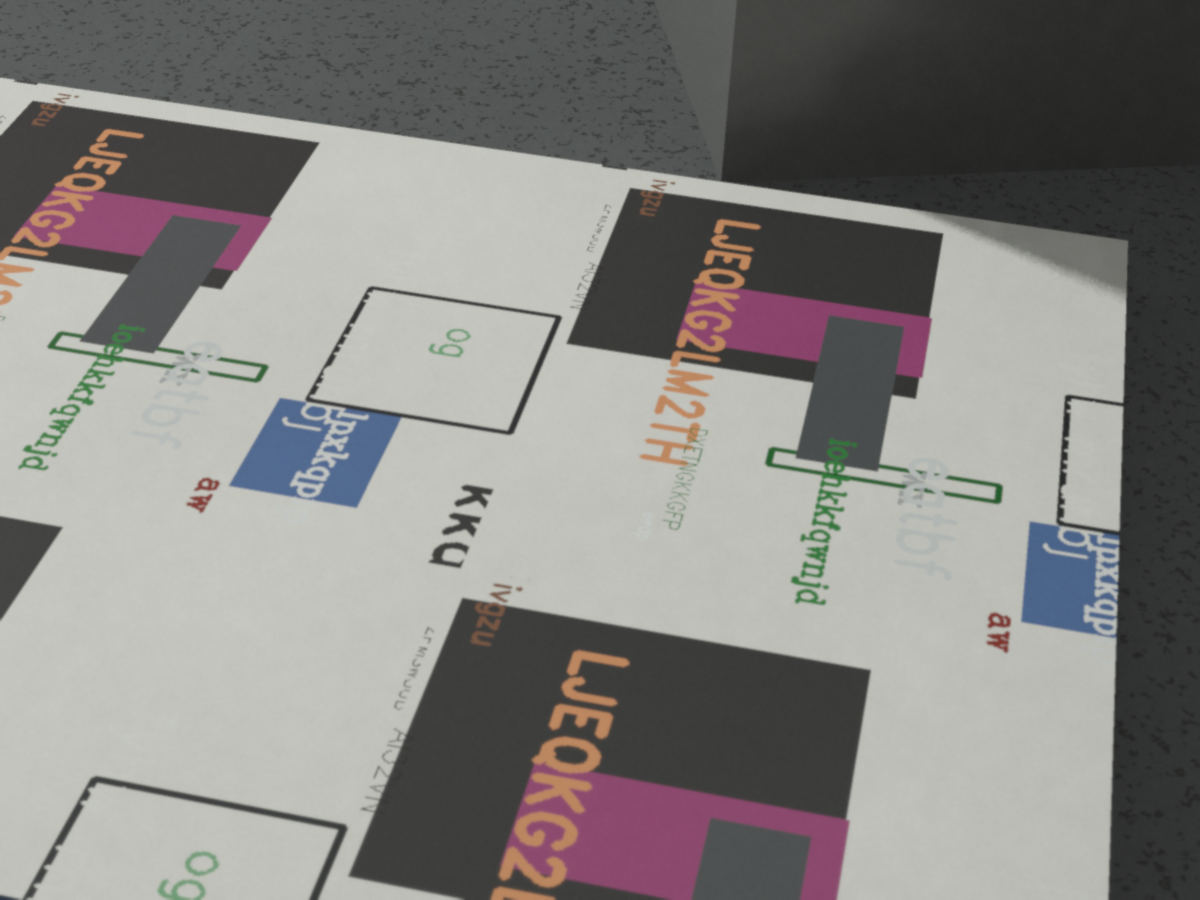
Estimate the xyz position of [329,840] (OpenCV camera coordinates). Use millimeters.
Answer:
(-30, 43, 231)

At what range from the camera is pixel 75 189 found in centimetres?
33.8

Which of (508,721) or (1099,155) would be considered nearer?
(508,721)

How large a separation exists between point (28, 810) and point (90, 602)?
0.04 m

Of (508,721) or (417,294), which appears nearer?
(508,721)

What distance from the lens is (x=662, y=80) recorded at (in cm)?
39.7

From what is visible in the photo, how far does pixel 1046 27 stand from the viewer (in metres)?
0.36

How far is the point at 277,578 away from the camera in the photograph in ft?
0.87

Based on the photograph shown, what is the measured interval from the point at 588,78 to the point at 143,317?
0.12 metres

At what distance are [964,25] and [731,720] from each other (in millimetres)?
157

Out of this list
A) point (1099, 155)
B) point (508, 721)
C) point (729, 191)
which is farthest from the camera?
point (1099, 155)

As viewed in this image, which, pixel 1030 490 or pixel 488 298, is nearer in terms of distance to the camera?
pixel 1030 490

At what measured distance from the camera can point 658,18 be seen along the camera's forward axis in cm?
41.8

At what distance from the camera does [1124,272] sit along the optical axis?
1.085ft

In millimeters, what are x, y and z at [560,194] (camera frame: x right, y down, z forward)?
(-6, -42, 343)

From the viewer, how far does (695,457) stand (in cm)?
28.8

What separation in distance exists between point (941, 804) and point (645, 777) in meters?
0.03

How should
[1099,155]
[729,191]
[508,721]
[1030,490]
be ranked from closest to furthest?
[508,721] → [1030,490] → [729,191] → [1099,155]

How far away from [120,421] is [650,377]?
7.5cm

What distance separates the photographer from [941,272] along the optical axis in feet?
1.08

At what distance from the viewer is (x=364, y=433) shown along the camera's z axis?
0.950 feet

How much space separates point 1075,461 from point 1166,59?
0.11 m

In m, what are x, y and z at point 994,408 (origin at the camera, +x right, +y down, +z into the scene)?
(0.057, -0.006, 0.300)
